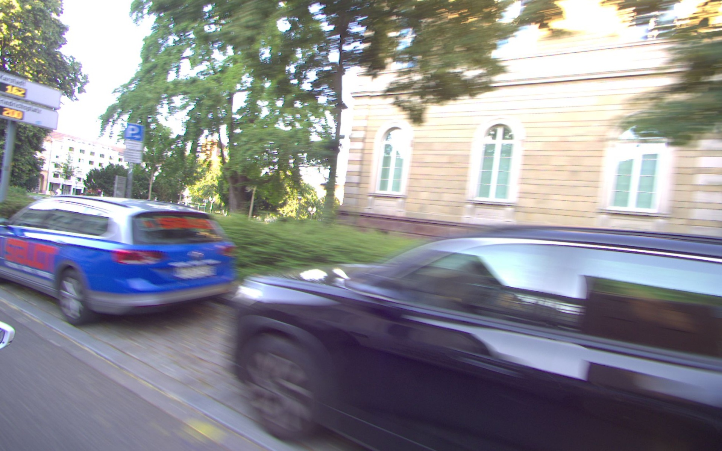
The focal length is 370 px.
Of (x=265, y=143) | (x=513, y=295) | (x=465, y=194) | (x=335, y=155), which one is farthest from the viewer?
(x=465, y=194)

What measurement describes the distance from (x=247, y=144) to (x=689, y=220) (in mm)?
15831

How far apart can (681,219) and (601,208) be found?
8.00 ft

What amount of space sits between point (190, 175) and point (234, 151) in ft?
91.6

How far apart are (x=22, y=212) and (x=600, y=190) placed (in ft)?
55.1

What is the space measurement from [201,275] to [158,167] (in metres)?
29.7

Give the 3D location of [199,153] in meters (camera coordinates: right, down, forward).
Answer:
(-8.07, -3.94, 18.35)

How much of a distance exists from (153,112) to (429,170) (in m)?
11.7

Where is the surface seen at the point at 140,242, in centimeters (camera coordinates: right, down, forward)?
(-245, 7, 410)

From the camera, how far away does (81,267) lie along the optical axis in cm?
417

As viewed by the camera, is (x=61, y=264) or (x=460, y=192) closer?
(x=61, y=264)

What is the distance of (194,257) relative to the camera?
14.8 feet

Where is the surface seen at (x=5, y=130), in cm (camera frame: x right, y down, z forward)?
(-2884, -815, 2997)

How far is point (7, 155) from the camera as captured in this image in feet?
98.5

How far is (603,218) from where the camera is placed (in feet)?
46.6

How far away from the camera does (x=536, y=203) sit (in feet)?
50.7

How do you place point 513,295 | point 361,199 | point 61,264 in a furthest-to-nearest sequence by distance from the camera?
point 361,199, point 61,264, point 513,295

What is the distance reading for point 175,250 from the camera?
436cm

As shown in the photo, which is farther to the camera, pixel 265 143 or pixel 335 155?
pixel 265 143

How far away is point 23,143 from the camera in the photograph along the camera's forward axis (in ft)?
106

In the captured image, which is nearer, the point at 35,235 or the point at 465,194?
the point at 35,235

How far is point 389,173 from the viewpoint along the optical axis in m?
22.6

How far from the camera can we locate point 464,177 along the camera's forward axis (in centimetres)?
1704
